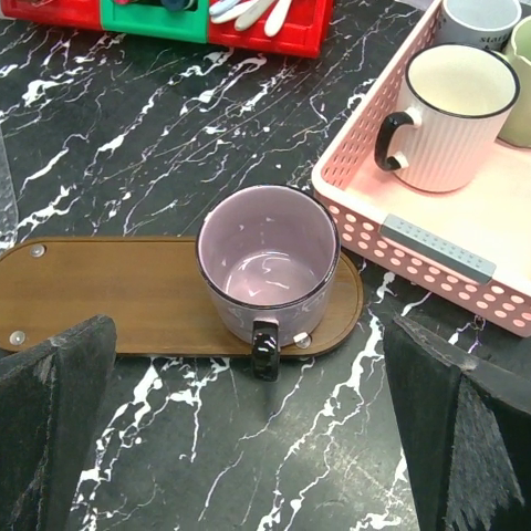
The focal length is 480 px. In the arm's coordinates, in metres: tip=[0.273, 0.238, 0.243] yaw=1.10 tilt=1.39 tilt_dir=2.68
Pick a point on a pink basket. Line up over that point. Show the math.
Pink basket: at (507, 243)
Where the gripper would land: (274, 449)
Gap right in the picture ≈ 0.205 m
Gap up in the picture ≈ 0.165 m
Picture right, in the arm's axes = (cos(yaw), sin(yaw)) = (cos(1.10), sin(1.10)) = (0.454, 0.891)
Picture up, in the arm's axes = (-sin(yaw), cos(yaw)) = (-0.891, 0.454)
Move = gap right × picture right + gap up × picture up = 0.205 × (0.454, 0.891) + 0.165 × (-0.891, 0.454) = (-0.054, 0.258) m
Goal = tip + move = (0.273, 0.238) + (-0.054, 0.258) = (0.219, 0.496) m
Distance to move = √((-0.054)² + 0.258²) = 0.264 m
Lined up already (within 0.02 m)? 0.264 ≥ 0.02, so no
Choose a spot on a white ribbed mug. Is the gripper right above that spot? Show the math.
White ribbed mug: at (458, 94)
Where the gripper would land: (274, 449)
Gap right in the picture ≈ 0.151 m
Gap up in the picture ≈ 0.244 m
Picture right, in the arm's axes = (cos(yaw), sin(yaw)) = (cos(1.10), sin(1.10)) = (0.454, 0.891)
Picture up, in the arm's axes = (-sin(yaw), cos(yaw)) = (-0.891, 0.454)
Move = gap right × picture right + gap up × picture up = 0.151 × (0.454, 0.891) + 0.244 × (-0.891, 0.454) = (-0.149, 0.245) m
Goal = tip + move = (0.273, 0.238) + (-0.149, 0.245) = (0.124, 0.483) m
Distance to move = √((-0.149)² + 0.245²) = 0.287 m
Lined up (within 0.02 m)? 0.287 ≥ 0.02, so no
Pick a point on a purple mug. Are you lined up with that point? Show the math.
Purple mug: at (269, 238)
Where the gripper would land: (274, 449)
Gap right in the picture ≈ 0.000 m
Gap up in the picture ≈ 0.140 m
Picture right, in the arm's axes = (cos(yaw), sin(yaw)) = (cos(1.10), sin(1.10)) = (0.454, 0.891)
Picture up, in the arm's axes = (-sin(yaw), cos(yaw)) = (-0.891, 0.454)
Move = gap right × picture right + gap up × picture up = 0.000 × (0.454, 0.891) + 0.140 × (-0.891, 0.454) = (-0.125, 0.064) m
Goal = tip + move = (0.273, 0.238) + (-0.125, 0.064) = (0.148, 0.302) m
Distance to move = √((-0.125)² + 0.064²) = 0.140 m
Lined up (within 0.02 m)? 0.140 ≥ 0.02, so no
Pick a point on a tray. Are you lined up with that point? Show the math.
Tray: at (61, 281)
Where the gripper would land: (274, 449)
Gap right in the picture ≈ -0.169 m
Gap up in the picture ≈ 0.124 m
Picture right, in the arm's axes = (cos(yaw), sin(yaw)) = (cos(1.10), sin(1.10)) = (0.454, 0.891)
Picture up, in the arm's axes = (-sin(yaw), cos(yaw)) = (-0.891, 0.454)
Move = gap right × picture right + gap up × picture up = -0.169 × (0.454, 0.891) + 0.124 × (-0.891, 0.454) = (-0.187, -0.094) m
Goal = tip + move = (0.273, 0.238) + (-0.187, -0.094) = (0.086, 0.144) m
Distance to move = √((-0.187)² + (-0.094)²) = 0.209 m
Lined up (within 0.02 m)? 0.209 ≥ 0.02, so no
